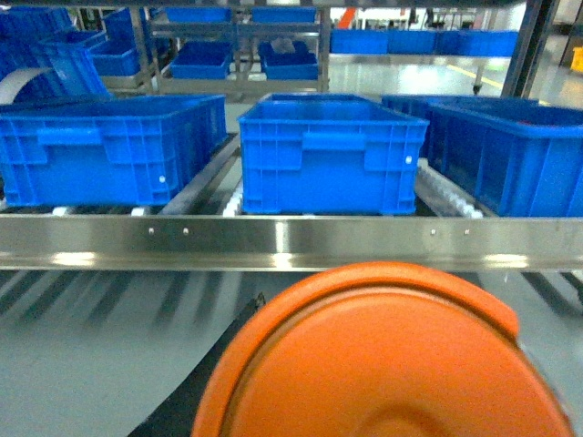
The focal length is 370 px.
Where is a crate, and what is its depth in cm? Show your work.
Position in the image: (324, 157)
Edge pixels: (242, 157), (415, 157)
Span in the image = 415 - 242 = 173 px
True span ~ 29.3 cm
Depth = focal length * true span / span in the image = 370 * 29.3 / 173 = 62.7 cm
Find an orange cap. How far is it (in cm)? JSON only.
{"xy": [373, 348], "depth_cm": 7.9}
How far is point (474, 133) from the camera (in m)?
0.745
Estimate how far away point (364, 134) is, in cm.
59.4
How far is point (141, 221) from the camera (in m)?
0.595
